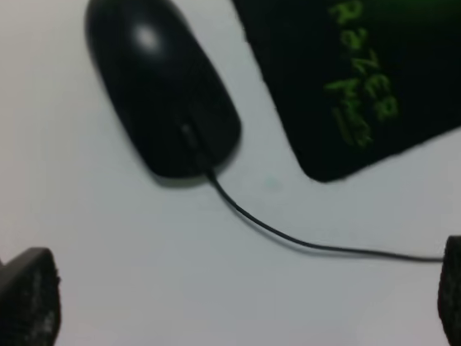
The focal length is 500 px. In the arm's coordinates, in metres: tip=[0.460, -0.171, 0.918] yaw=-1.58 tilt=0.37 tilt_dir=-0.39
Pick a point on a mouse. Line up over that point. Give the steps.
Mouse: pixel (160, 123)
Where the gripper would land: (199, 188)
Error right in the image ≈ -0.021 m
Error up in the image ≈ 0.038 m
Image right, in the arm's axes = (cos(yaw), sin(yaw)) = (cos(-1.58), sin(-1.58)) = (-0.009, -1.000)
Image up, in the arm's axes = (-sin(yaw), cos(yaw)) = (1.000, -0.009)
Move = error right · image right + error up · image up = -0.021 · (-0.009, -1.000) + 0.038 · (1.000, -0.009) = (0.038, 0.021) m
Target = tip + move = (0.460, -0.171) + (0.038, 0.021) = (0.498, -0.150) m
Distance to move = √(0.038² + 0.021²) = 0.043 m
Lined up to begin with (within 0.02 m)? 0.043 ≥ 0.02, so no
